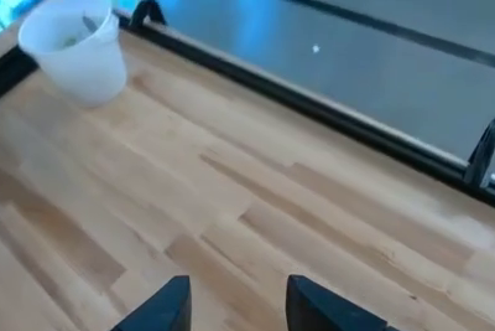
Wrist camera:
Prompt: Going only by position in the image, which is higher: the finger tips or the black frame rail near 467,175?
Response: the black frame rail near 467,175

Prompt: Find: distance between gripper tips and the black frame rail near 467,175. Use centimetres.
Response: 44.6

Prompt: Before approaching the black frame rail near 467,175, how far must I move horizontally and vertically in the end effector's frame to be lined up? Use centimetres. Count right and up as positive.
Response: [28.0, -5.1]

